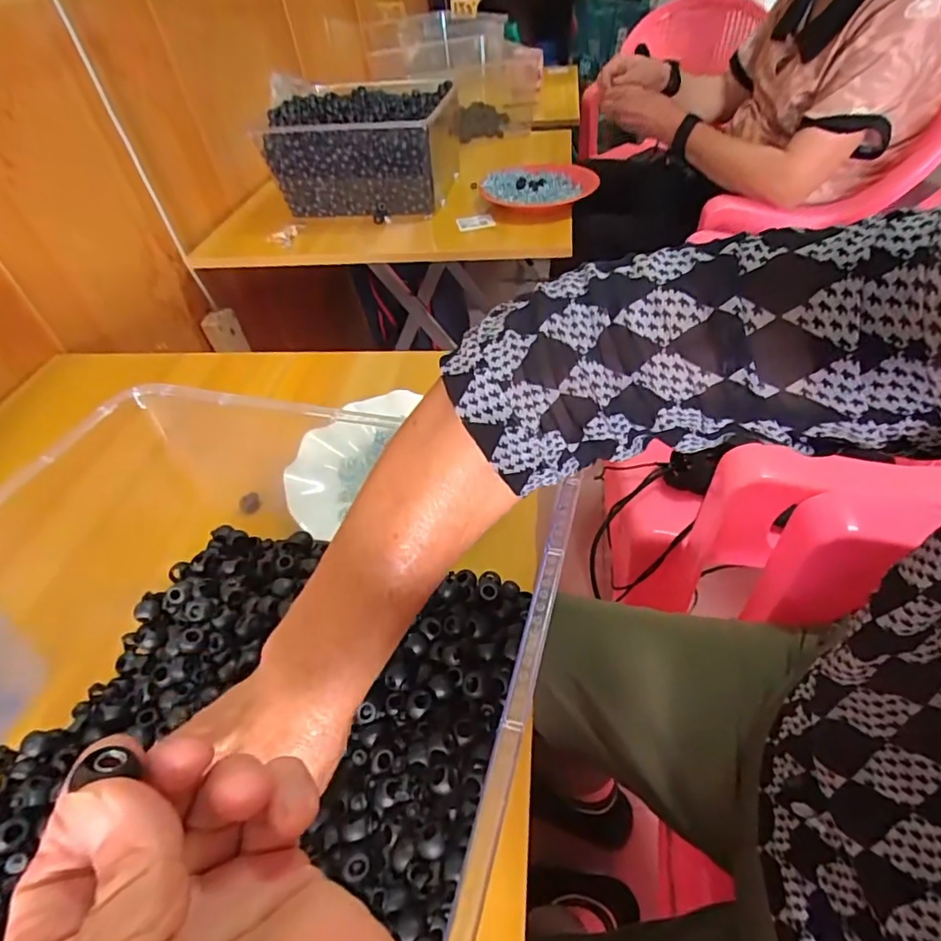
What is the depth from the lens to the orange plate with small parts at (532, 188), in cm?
96.3
